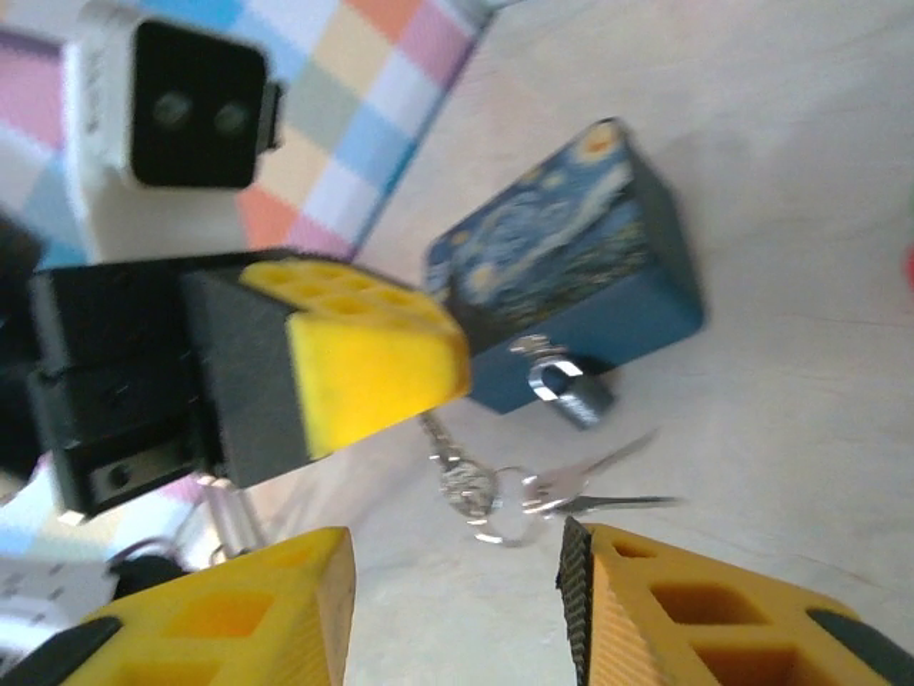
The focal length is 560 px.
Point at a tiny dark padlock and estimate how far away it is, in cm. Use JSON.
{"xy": [579, 396], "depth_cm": 33.7}
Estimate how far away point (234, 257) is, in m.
0.17
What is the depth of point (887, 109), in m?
0.30
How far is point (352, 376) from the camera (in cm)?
12.7
